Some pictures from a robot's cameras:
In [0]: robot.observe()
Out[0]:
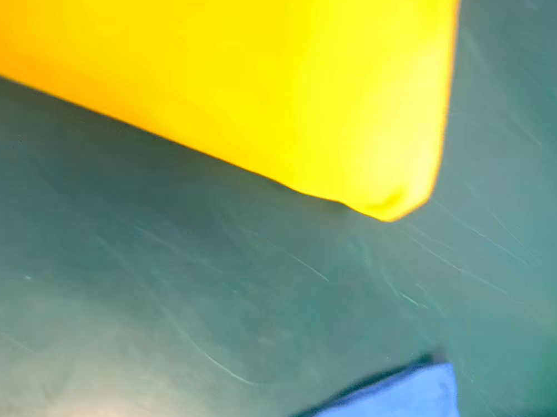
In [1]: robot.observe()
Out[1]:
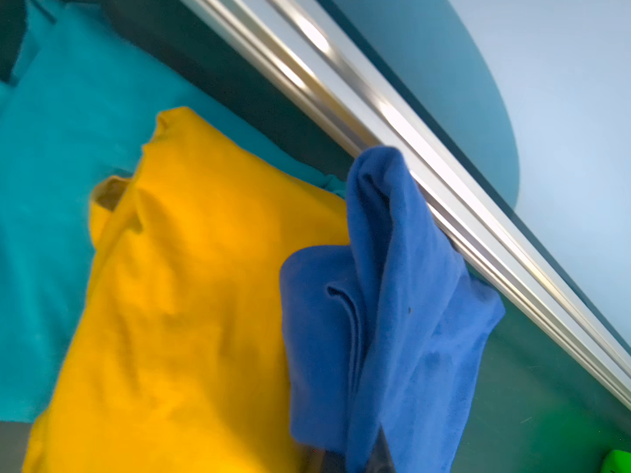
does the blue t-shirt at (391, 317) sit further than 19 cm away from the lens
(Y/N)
N
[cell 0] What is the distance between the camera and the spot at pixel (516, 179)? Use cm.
22.1 cm
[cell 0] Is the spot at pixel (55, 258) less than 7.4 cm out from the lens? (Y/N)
N
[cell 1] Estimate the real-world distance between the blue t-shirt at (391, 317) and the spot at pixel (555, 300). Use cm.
22.6 cm
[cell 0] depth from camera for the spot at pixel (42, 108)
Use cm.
12.0 cm
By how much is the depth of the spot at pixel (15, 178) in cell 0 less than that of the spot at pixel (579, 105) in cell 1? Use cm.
3.0 cm
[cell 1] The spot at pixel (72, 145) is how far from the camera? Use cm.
17.9 cm
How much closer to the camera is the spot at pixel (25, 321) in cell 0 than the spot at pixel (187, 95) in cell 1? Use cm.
7.1 cm
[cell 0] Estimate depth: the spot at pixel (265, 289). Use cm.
15.9 cm
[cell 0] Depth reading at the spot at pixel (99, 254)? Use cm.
13.1 cm
